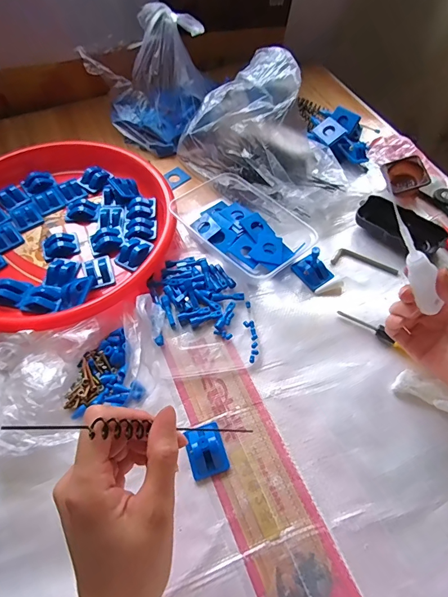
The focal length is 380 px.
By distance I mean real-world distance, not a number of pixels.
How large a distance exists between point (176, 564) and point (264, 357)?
20.0 centimetres

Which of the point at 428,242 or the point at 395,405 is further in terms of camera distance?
the point at 428,242

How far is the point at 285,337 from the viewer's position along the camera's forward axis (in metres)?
0.43

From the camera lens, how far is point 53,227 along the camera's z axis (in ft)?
1.70

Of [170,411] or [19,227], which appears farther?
[19,227]

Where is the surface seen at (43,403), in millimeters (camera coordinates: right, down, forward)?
(-167, 97, 357)

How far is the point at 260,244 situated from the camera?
1.575 feet

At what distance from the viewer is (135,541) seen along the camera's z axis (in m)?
0.22

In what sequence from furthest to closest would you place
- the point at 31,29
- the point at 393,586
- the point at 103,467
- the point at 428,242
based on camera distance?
the point at 31,29, the point at 428,242, the point at 393,586, the point at 103,467

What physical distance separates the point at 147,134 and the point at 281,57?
0.734ft

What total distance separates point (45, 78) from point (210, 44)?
309mm

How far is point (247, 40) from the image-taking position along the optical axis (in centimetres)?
73.3

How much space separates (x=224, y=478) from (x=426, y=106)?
1.16 m

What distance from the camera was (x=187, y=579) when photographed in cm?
30.8

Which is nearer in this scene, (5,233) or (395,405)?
(395,405)

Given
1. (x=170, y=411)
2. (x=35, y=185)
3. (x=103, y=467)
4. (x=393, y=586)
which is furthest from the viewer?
(x=35, y=185)

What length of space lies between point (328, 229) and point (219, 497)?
0.35 meters

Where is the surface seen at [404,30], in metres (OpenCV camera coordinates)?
(0.451, -0.670, 0.945)

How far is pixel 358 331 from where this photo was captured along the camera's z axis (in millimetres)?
427

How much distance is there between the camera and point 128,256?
471 mm

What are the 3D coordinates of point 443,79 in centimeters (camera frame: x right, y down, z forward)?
(58.6, -58.6, 100.8)

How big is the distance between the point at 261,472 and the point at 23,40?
0.77 meters

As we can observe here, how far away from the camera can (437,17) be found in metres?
0.90
